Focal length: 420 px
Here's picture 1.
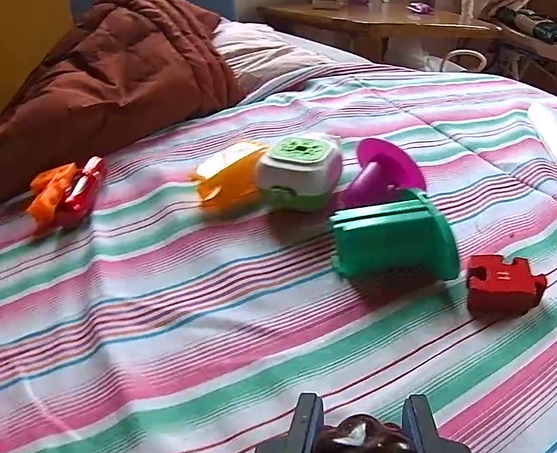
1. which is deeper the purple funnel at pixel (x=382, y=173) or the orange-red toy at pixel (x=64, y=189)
orange-red toy
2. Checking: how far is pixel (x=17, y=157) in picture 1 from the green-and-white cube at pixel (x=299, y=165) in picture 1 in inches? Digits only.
10.4
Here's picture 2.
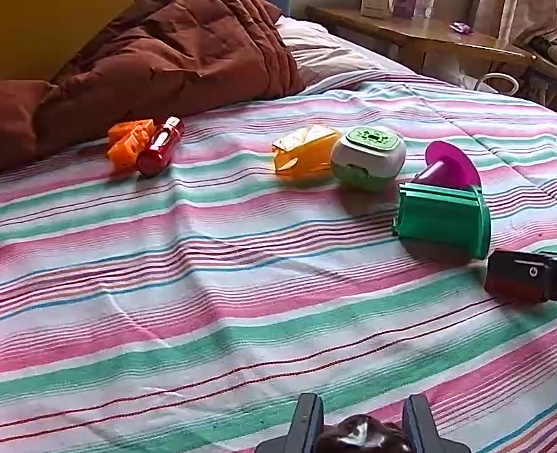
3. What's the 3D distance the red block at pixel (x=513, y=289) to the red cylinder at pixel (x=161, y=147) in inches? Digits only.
10.9
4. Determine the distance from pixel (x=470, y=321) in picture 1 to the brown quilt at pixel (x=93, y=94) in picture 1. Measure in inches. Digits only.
15.4
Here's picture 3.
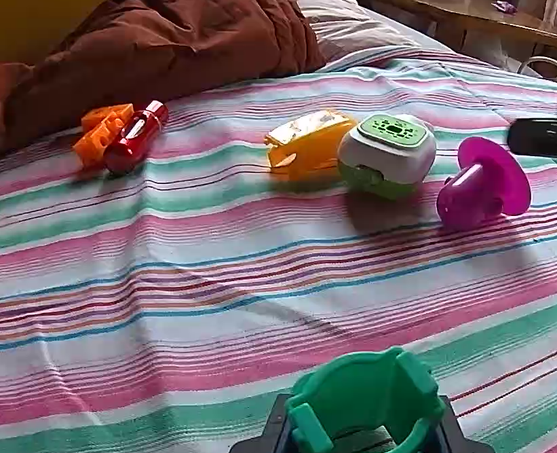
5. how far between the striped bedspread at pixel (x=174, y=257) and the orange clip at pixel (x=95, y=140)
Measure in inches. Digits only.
4.8
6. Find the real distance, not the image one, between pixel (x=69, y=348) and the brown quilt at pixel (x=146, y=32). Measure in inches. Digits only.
11.4
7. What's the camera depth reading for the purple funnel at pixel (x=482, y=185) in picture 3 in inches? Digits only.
8.4
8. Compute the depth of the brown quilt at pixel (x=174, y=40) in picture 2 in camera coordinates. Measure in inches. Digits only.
18.1
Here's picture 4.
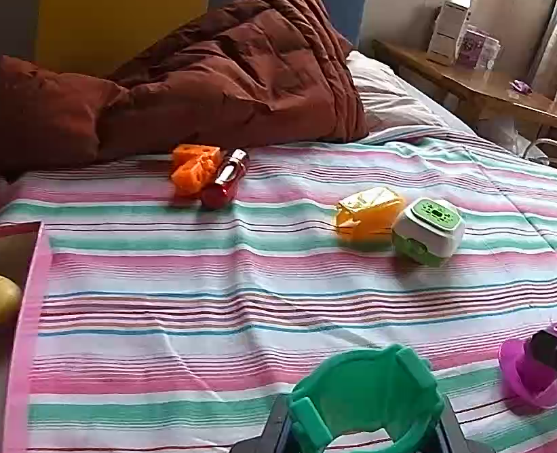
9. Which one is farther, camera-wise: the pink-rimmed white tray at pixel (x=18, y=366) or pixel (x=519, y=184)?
pixel (x=519, y=184)
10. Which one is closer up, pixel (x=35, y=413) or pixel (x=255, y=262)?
pixel (x=35, y=413)
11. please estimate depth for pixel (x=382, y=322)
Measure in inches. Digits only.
10.2
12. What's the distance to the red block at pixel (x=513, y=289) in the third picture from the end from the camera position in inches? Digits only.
8.3
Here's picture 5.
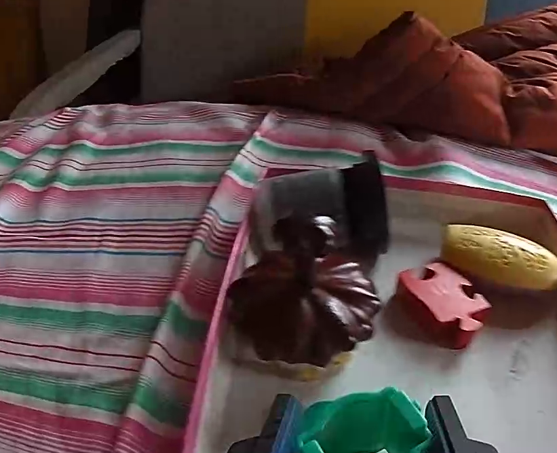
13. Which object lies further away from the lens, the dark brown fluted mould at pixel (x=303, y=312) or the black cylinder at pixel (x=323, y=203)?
black cylinder
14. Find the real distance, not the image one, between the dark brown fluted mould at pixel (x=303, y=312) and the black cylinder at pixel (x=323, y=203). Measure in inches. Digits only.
2.7
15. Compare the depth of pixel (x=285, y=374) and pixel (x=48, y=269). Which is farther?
pixel (x=48, y=269)
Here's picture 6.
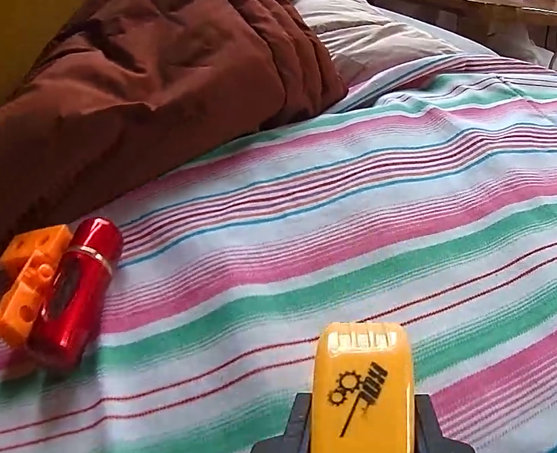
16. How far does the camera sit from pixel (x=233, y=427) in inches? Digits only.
4.9
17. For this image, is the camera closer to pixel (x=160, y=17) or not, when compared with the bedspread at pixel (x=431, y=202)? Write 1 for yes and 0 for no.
0
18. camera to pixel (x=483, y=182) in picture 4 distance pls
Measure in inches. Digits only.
18.6
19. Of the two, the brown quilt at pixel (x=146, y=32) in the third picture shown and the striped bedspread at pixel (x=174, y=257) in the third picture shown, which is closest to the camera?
striped bedspread
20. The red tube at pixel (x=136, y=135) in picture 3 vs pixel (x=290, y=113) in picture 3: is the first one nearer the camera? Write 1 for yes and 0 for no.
1
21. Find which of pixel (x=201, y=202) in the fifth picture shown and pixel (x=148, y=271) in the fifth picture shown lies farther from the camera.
pixel (x=201, y=202) in the fifth picture shown
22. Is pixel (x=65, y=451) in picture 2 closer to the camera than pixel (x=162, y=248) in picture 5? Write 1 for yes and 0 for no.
1
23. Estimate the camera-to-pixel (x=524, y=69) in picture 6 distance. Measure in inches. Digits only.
14.3
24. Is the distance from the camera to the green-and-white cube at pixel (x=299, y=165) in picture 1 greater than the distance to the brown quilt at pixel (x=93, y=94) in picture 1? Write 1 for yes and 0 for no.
0
